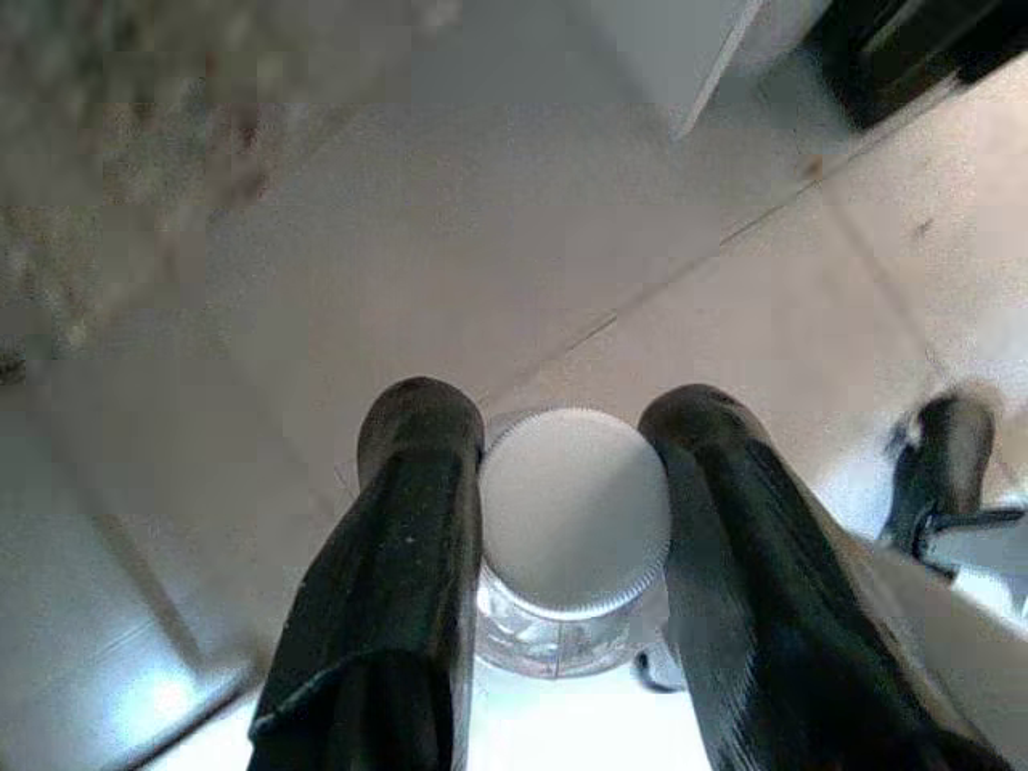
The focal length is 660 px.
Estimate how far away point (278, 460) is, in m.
0.71
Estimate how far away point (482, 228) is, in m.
0.66
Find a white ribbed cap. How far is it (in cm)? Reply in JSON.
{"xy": [575, 521], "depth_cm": 8.5}
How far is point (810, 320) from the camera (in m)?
0.63
